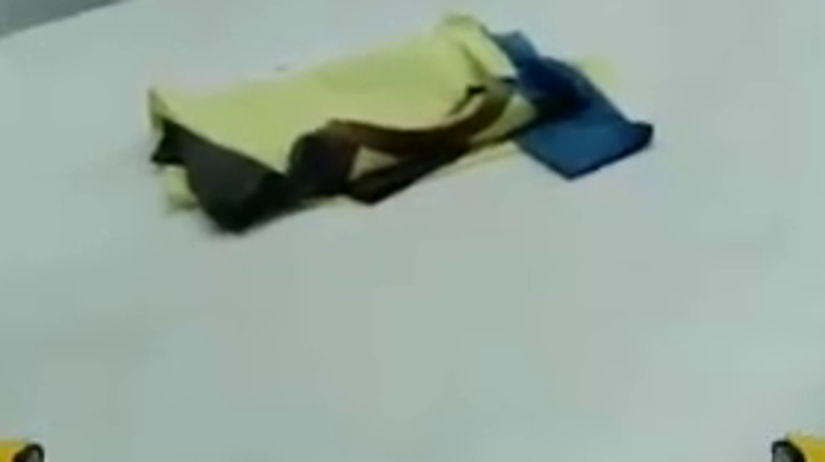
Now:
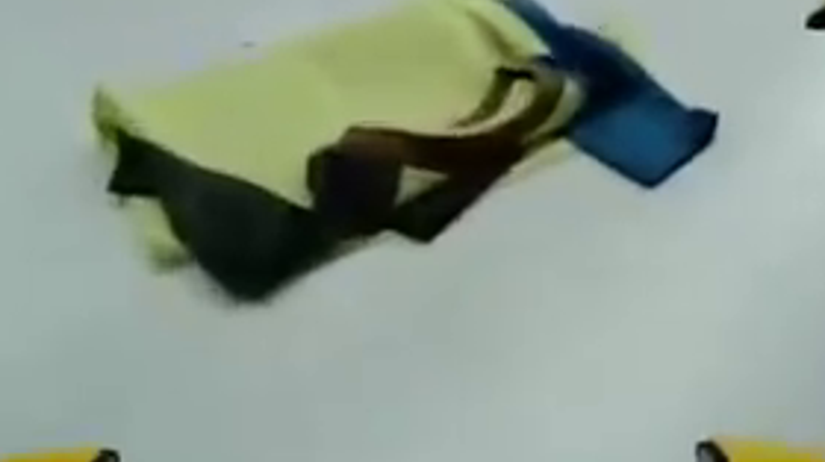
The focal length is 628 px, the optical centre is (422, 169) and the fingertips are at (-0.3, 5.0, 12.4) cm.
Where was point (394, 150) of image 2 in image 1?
[356, 137]
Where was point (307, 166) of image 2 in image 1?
[292, 146]
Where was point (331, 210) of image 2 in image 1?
[300, 177]
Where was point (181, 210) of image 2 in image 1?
[194, 173]
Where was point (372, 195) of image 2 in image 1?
[333, 168]
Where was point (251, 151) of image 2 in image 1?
[256, 135]
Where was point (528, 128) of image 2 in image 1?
[475, 129]
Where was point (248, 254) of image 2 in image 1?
[231, 201]
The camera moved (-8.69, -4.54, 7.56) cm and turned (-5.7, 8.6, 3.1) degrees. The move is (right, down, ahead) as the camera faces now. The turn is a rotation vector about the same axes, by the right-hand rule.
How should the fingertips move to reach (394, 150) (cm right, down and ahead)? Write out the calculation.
Match in image 1: (356, 137)
Lens distortion: small
Corrected for the turn = (356, 137) rotated by (5.7, -8.6, -3.1) degrees = (254, 78)
Disparity in x = 254 - 394 = -140 px
Pixels from centre = 254 - 422 = -168 px
Depth = (focal length · move right - pixels from centre · move ahead) / disparity = (628 · (-8.69) - (-168) · 7.56) / (-140) = (-5457.32 - (-1270.08)) / (-140) = -4187.24 / (-140) = 29.9 cm
Right of the camera = (x - centre x) · depth / focal length = (394 - 422) · 29.9 / 628 = -1.3 cm
Down from the camera = (y - centre y) · depth / focal length = (150 - 169) · 29.9 / 628 = -0.9 cm
From the fingertips = (right, down, depth) - fingertips = (-1.3, -0.9, 29.9) - (-0.3, 5.0, 12.4) = (-1.0, -5.9, 17.5) cm
If I closed now, would that point be between the fingertips? no
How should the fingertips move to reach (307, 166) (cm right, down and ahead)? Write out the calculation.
Match in image 1: (292, 146)
Lens distortion: small
Corrected for the turn = (292, 146) rotated by (5.7, -8.6, -3.1) degrees = (185, 91)
Disparity in x = 185 - 307 = -122 px
Pixels from centre = 185 - 422 = -237 px
Depth = (focal length · move right - pixels from centre · move ahead) / disparity = (628 · (-8.69) - (-237) · 7.56) / (-122) = (-5457.32 - (-1791.72)) / (-122) = -3665.6 / (-122) = 30.0 cm
Right of the camera = (x - centre x) · depth / focal length = (307 - 422) · 30.0 / 628 = -5.5 cm
Down from the camera = (y - centre y) · depth / focal length = (166 - 169) · 30.0 / 628 = -0.1 cm
From the fingertips = (right, down, depth) - fingertips = (-5.5, -0.1, 30.0) - (-0.3, 5.0, 12.4) = (-5.2, -5.1, 17.6) cm
If I closed now, would that point be between the fingertips? no
